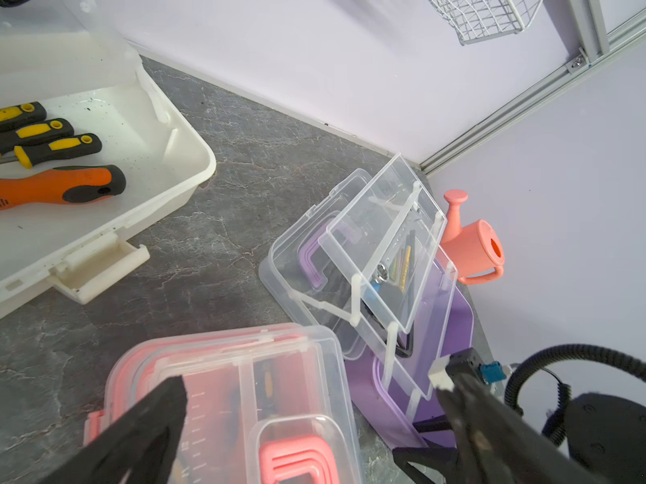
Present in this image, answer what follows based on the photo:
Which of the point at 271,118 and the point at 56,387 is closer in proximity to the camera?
the point at 56,387

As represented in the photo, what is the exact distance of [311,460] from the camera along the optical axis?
0.17 meters

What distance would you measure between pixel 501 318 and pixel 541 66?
21.42 inches

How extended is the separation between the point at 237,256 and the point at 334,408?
0.624 feet

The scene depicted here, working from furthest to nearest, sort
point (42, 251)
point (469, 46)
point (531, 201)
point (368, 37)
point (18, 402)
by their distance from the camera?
point (531, 201) → point (469, 46) → point (368, 37) → point (42, 251) → point (18, 402)

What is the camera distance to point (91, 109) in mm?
275

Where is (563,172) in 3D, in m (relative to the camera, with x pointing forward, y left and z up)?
(0.627, -0.534, 0.145)

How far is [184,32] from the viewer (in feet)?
1.18

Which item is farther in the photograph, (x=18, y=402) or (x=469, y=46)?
(x=469, y=46)

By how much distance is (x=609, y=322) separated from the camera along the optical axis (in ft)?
1.81

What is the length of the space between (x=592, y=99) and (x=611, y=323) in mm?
438

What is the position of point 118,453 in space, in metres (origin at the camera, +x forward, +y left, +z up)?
(0.063, 0.049, -0.047)

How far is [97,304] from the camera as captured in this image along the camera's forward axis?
22.4cm

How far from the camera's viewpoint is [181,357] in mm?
173

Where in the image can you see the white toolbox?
(88,231)

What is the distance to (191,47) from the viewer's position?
37.9 centimetres

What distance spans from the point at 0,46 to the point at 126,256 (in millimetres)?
171

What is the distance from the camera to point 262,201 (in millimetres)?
381
